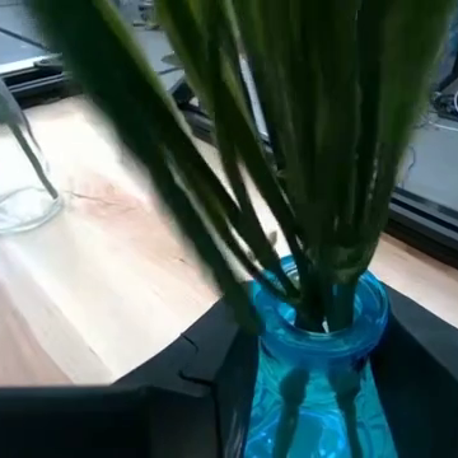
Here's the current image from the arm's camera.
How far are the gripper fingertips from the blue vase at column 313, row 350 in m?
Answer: 0.027 metres
